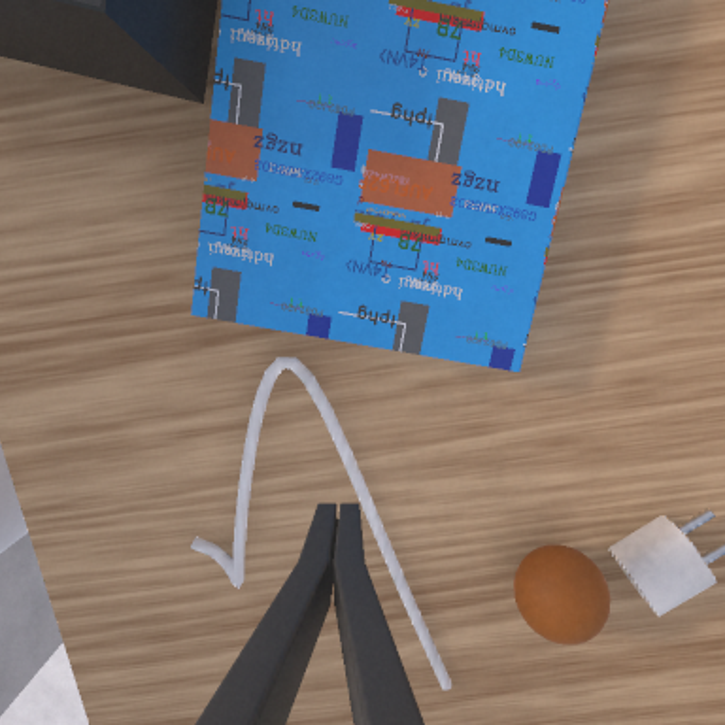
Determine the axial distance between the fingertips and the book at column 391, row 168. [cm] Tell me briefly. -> Approx. 7.0 centimeters.
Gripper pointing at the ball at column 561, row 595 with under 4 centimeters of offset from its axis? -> No.
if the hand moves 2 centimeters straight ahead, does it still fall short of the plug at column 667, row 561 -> Yes.
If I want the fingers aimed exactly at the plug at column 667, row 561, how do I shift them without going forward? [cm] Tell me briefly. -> It needs 13.5 centimeters right and 5.7 centimeters down.
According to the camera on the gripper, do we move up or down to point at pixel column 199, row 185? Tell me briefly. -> Up.
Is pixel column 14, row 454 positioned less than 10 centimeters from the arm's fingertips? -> No.
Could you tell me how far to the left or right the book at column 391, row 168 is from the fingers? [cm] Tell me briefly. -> Should be 1.7 centimeters right.
